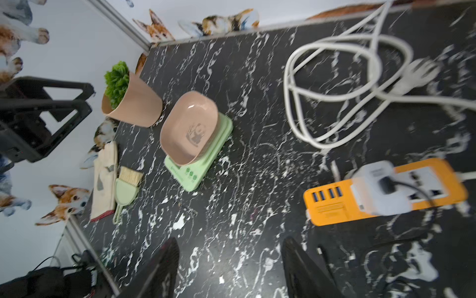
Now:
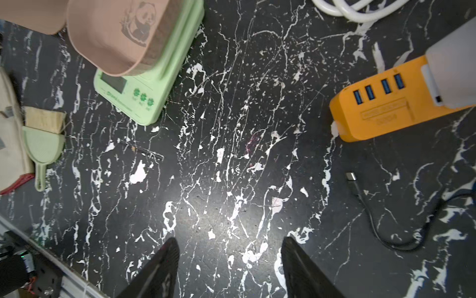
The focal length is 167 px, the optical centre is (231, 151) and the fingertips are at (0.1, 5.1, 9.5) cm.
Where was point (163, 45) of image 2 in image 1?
[207, 149]
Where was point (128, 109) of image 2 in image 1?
[180, 179]
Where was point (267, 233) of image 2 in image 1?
[261, 286]
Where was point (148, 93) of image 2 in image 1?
[195, 171]
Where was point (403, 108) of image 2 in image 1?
[341, 209]
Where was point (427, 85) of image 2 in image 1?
[354, 197]
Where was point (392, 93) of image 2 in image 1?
[335, 198]
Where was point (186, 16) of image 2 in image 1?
[221, 133]
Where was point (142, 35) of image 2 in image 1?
[196, 140]
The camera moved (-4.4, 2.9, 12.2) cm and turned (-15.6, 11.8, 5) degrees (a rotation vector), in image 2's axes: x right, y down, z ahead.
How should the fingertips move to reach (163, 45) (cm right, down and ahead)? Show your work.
Match in image 1: (207, 149)
Lens distortion: small, but non-square pixels can throw off triangulation
Depth by eye ≈ 19.7 cm
Right of the camera ≈ -8.1 cm
Down from the camera ≈ -11.6 cm
Offset = (right, down, depth) − fingertips = (-8.1, -11.6, 19.7) − (0.1, 5.1, 9.5) = (-8.2, -16.7, 10.2) cm
Would closing now pinch that exact spot? no
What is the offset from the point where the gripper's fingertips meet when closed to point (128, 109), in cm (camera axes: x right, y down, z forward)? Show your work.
Match in image 1: (180, 179)
Lens distortion: small, but non-square pixels can throw off triangulation
Depth by eye ≈ 24.7 cm
Right of the camera ≈ -15.3 cm
Down from the camera ≈ -5.7 cm
Offset = (right, down, depth) − fingertips = (-15.3, -5.7, 24.7) − (0.1, 5.1, 9.5) = (-15.4, -10.8, 15.2) cm
Would closing now pinch that exact spot? no
